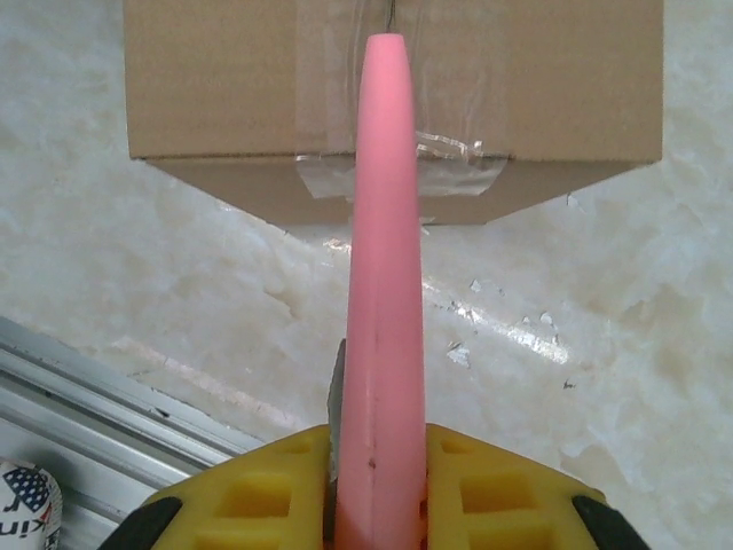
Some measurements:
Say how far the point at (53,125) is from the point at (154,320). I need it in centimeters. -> 13.3 cm
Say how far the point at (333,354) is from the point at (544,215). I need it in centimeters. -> 15.4 cm
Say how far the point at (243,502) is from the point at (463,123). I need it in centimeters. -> 9.1 cm
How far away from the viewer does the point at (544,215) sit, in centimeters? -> 27.4 cm
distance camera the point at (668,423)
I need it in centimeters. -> 27.7 cm
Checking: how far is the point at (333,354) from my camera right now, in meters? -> 0.275 m
